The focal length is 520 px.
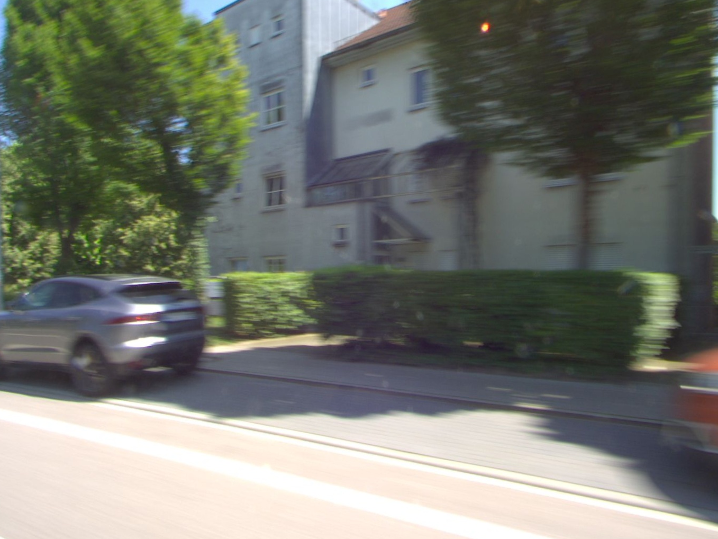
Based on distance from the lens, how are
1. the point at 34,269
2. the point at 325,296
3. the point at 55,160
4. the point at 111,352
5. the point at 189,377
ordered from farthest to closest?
the point at 34,269, the point at 55,160, the point at 325,296, the point at 189,377, the point at 111,352

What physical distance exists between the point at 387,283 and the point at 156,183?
6642 millimetres

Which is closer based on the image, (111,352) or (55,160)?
(111,352)

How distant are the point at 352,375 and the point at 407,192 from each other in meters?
9.71

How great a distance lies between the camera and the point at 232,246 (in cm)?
1957

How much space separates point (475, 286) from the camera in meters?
8.08

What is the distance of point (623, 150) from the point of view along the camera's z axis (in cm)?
808

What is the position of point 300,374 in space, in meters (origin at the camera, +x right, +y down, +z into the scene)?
(-0.92, 1.57, 8.02)

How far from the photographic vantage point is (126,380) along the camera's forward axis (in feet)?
26.0

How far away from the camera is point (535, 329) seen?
7.86 meters

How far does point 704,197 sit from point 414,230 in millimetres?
8120

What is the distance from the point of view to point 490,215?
1495cm

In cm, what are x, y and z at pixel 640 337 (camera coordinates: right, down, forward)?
(390, 91, 731)

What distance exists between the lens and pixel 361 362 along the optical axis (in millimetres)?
9181

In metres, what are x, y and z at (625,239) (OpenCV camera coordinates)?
(6.47, -0.71, 12.86)

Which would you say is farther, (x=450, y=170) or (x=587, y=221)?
(x=450, y=170)

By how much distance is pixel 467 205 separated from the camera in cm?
1413

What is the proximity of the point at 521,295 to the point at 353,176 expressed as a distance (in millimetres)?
9374

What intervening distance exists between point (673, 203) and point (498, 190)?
425 cm

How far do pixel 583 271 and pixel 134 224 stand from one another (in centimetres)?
2893

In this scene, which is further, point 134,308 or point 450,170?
point 450,170

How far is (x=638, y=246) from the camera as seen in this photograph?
41.7 feet

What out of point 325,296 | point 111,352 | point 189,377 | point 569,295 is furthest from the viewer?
point 325,296
